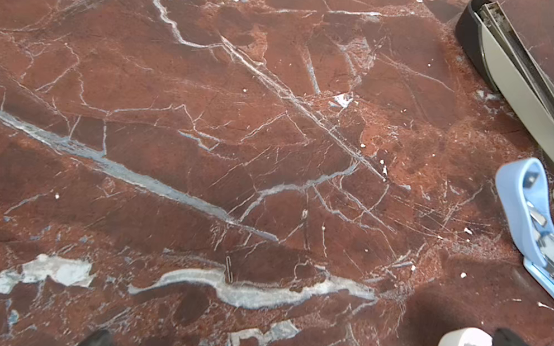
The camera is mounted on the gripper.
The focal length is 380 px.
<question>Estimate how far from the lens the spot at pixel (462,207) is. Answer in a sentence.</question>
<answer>The depth of the spot at pixel (462,207) is 23.3 cm.</answer>
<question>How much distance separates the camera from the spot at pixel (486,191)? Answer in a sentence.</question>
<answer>The spot at pixel (486,191) sits 23.9 cm from the camera.</answer>
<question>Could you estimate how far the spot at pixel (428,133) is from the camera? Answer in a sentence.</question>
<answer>In this image, the depth of the spot at pixel (428,133) is roughly 24.9 cm.</answer>
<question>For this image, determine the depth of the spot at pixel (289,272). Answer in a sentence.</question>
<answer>The spot at pixel (289,272) has a depth from the camera of 20.8 cm.</answer>
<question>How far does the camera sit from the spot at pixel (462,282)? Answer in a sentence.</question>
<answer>The spot at pixel (462,282) lies at roughly 21.7 cm from the camera.</answer>
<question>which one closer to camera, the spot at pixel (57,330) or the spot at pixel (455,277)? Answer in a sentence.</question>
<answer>The nearer to the camera, of the spot at pixel (57,330) and the spot at pixel (455,277), is the spot at pixel (57,330).</answer>
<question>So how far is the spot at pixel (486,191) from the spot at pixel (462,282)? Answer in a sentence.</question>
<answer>As the crow flies, the spot at pixel (486,191) to the spot at pixel (462,282) is 6.0 cm.</answer>
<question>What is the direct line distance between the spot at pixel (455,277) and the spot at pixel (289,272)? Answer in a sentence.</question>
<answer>The direct distance between the spot at pixel (455,277) and the spot at pixel (289,272) works out to 9.8 cm.</answer>
